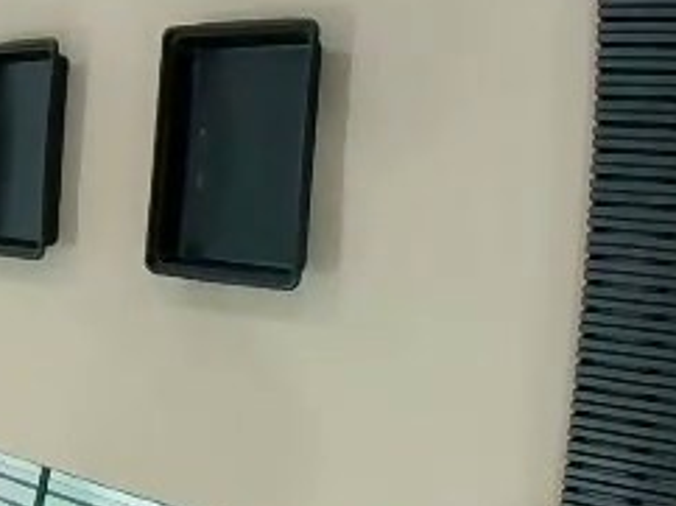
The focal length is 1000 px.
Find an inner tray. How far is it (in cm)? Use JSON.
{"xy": [238, 82], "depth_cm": 74.3}
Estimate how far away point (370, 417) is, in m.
0.693
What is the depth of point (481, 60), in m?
0.630
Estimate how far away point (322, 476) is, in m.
0.717
